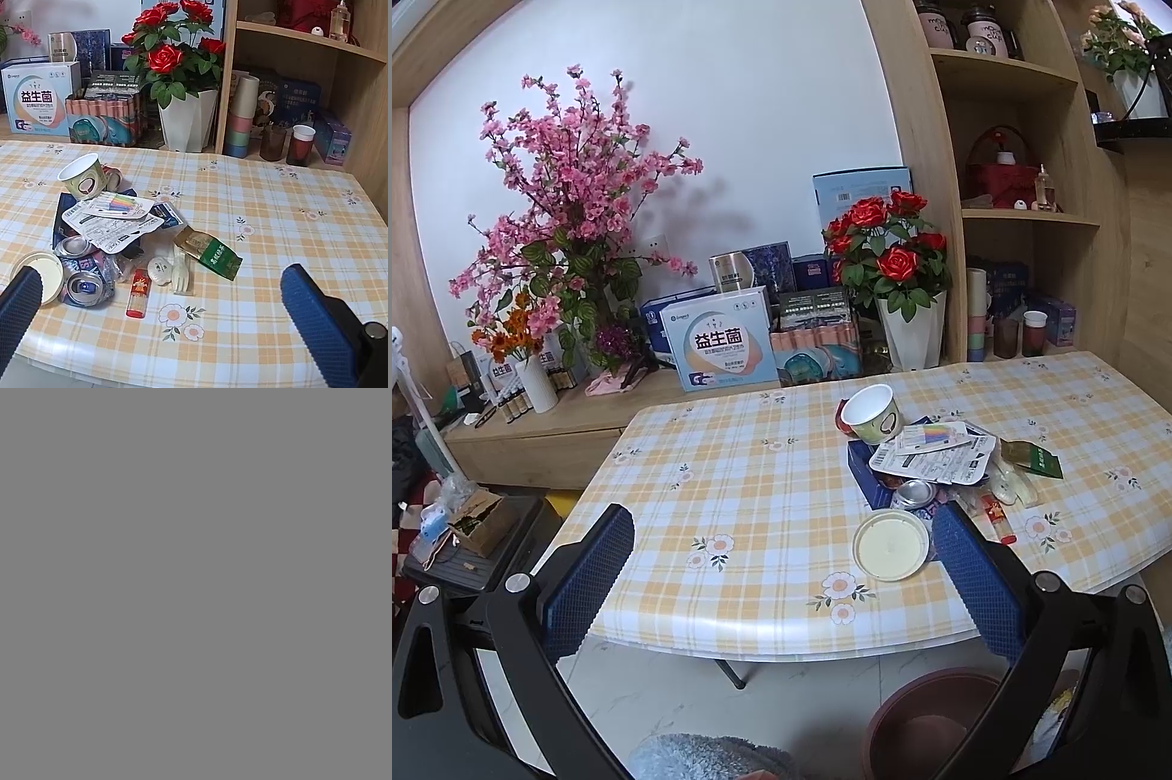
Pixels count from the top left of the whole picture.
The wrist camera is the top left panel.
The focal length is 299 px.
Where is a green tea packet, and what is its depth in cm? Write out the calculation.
Position in the image: (213, 253)
Opposite edges: (180, 232), (238, 271)
Size in the image = sqrt((238 - 180)**2 + (271 - 232)**2) = 70 px
True size ~ 11.5 cm
Distance = focal length * true size / size in the image = 299 * 11.5 / 70 = 49.1 cm
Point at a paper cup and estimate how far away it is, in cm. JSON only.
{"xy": [82, 177], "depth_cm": 50.0}
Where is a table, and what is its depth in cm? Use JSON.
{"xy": [259, 340], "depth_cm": 34.9}
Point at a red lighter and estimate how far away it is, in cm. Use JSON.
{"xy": [138, 293], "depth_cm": 40.8}
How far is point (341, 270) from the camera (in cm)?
45.0
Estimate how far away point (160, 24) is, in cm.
62.2
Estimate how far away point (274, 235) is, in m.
0.528
